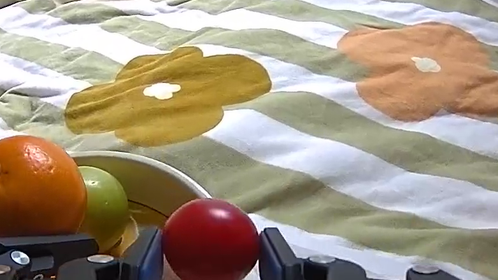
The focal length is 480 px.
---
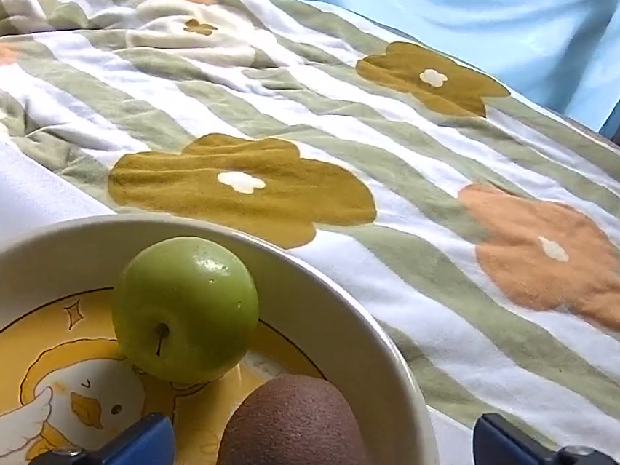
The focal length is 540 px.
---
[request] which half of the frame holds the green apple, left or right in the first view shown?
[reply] left
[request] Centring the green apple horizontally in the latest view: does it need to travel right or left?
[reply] right
